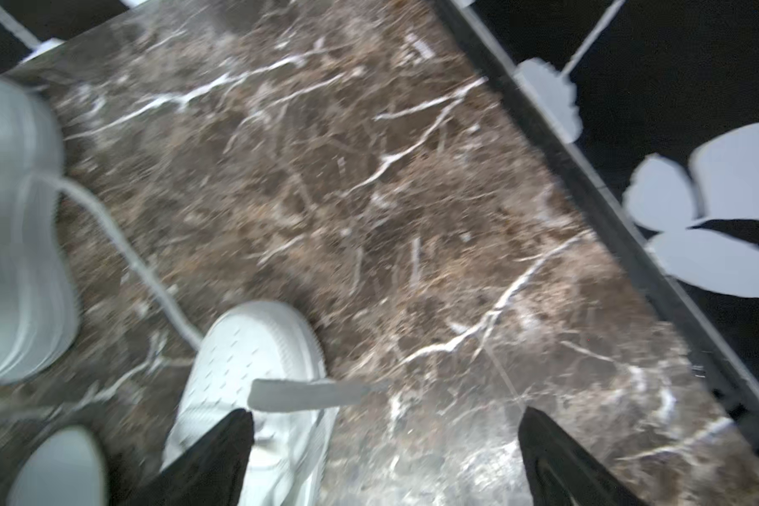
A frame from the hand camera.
<question>Work out how far left or right the shoe at (63,475) is from the claw. (Unit: millimetres)</question>
<answer>Maybe 259 mm left.</answer>
<question>Hand frame: the shoe at (63,475)'s up/down offset from the tool axis? (Unit: millimetres)</question>
<answer>Offset is 158 mm down.</answer>
<question>Is the white sneaker at (259,343) less than 94 mm from where the fingers end? Reply YES or NO.</question>
<answer>NO</answer>
